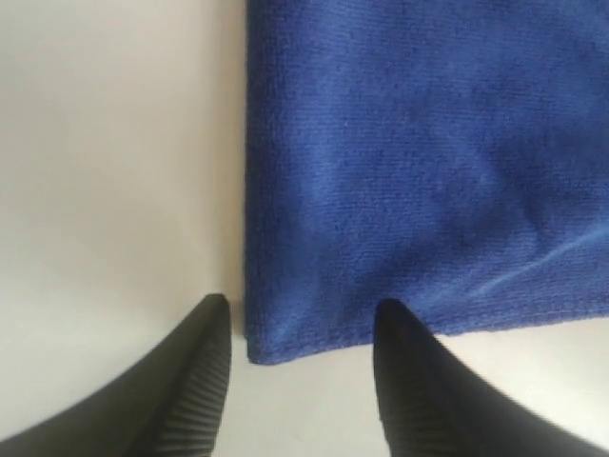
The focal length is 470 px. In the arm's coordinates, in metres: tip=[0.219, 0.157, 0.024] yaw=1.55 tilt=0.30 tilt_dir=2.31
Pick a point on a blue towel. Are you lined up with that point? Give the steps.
Blue towel: at (428, 135)
Spot straight below the gripper: (294, 319)
Gap right in the picture: about 0.039 m
Gap up in the picture: about 0.051 m
Picture right, in the arm's axes = (cos(yaw), sin(yaw)) = (cos(1.55), sin(1.55)) = (0.021, 1.000)
Picture up, in the arm's axes = (-sin(yaw), cos(yaw)) = (-1.000, 0.021)
Move = gap right * picture right + gap up * picture up = 0.039 * (0.021, 1.000) + 0.051 * (-1.000, 0.021) = (-0.050, 0.040) m
Goal = tip + move = (0.219, 0.157) + (-0.050, 0.040) = (0.169, 0.197) m
Length of the move = sqrt((-0.050)^2 + 0.040^2) = 0.064 m
Lined up (within 0.02 m)? 0.064 >= 0.02, so no
